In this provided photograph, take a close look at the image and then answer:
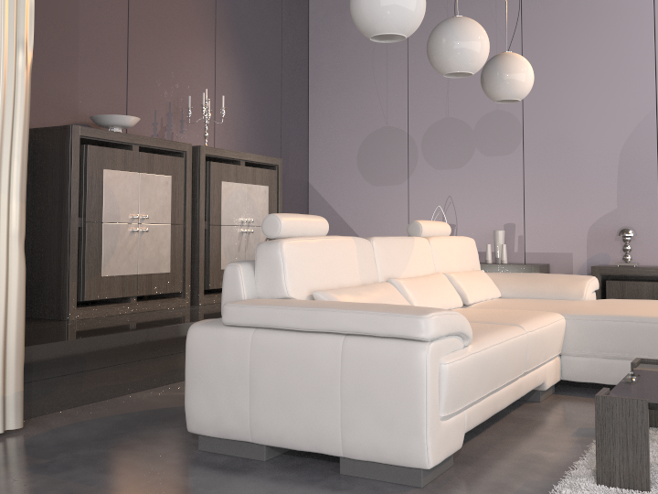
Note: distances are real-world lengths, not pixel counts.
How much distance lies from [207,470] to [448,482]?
0.77 meters

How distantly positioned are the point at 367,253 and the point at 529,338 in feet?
2.56

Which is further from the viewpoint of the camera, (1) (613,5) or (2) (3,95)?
(1) (613,5)

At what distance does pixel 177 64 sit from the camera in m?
5.80

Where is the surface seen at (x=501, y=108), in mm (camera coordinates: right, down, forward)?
(1419, -1142, 6666)

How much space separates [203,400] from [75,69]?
2.84m

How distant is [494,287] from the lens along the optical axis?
478cm

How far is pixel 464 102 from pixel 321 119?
138cm

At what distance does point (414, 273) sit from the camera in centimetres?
408

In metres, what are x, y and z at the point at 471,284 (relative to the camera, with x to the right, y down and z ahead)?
(0.77, 0.20, 4.46)

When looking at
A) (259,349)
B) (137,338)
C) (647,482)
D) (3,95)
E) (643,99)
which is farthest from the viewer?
(643,99)

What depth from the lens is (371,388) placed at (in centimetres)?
257

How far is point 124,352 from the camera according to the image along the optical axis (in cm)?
391

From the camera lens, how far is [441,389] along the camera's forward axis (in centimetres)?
259

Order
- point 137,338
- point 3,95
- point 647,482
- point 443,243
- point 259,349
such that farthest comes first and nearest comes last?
1. point 443,243
2. point 137,338
3. point 3,95
4. point 259,349
5. point 647,482

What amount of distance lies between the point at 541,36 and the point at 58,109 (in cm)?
387

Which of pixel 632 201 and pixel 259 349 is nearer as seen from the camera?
pixel 259 349

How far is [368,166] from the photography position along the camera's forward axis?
7236 mm

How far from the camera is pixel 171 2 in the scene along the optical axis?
18.8ft

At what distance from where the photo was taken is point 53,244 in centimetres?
445

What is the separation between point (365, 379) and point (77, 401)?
1.65 meters

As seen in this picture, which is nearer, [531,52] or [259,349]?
[259,349]

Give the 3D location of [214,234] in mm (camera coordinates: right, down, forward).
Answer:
(-788, -85, 5542)
